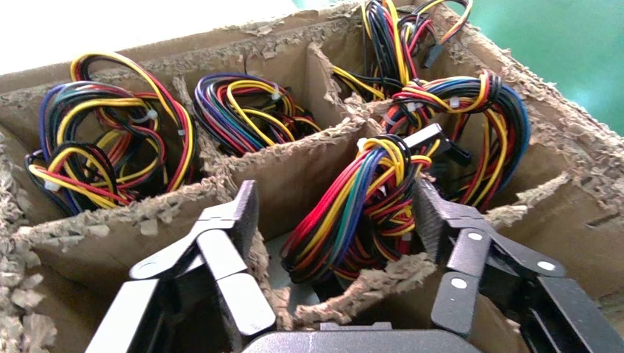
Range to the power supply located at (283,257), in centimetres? 17.4
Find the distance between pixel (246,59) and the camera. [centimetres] 21.4
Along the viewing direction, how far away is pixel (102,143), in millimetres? 183
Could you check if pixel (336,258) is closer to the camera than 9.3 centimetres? no
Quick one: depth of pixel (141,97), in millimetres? 181
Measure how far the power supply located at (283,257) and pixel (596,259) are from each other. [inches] 7.4
